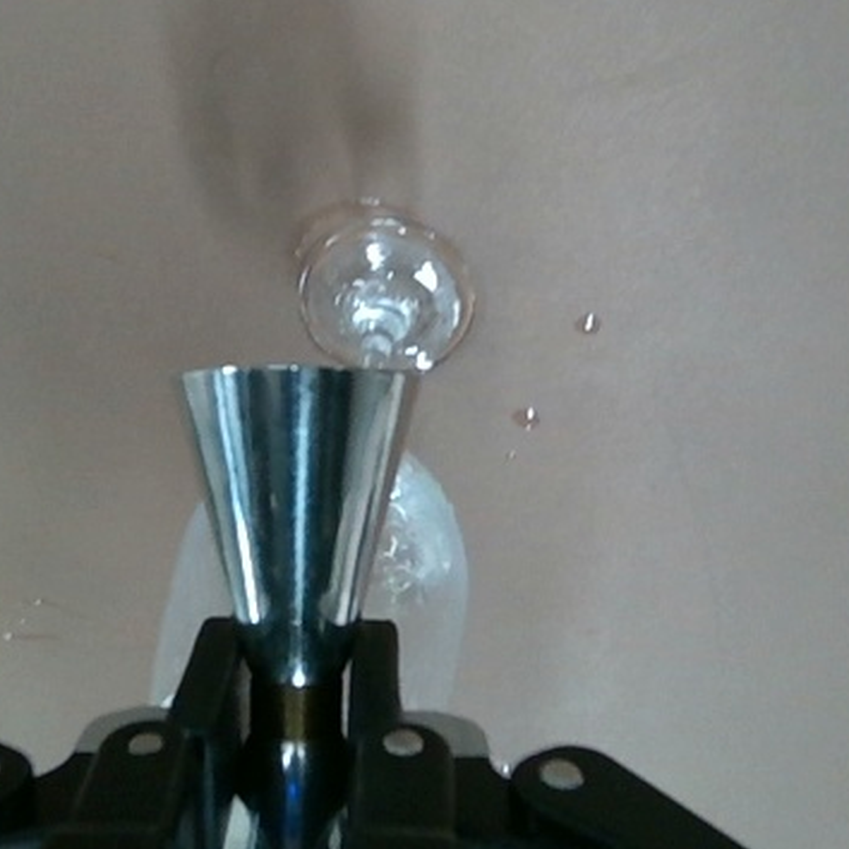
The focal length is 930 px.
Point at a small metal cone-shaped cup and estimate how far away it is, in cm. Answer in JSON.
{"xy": [296, 444], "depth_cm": 13.6}
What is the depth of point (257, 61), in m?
0.31
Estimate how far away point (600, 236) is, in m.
0.33
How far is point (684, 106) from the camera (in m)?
0.30
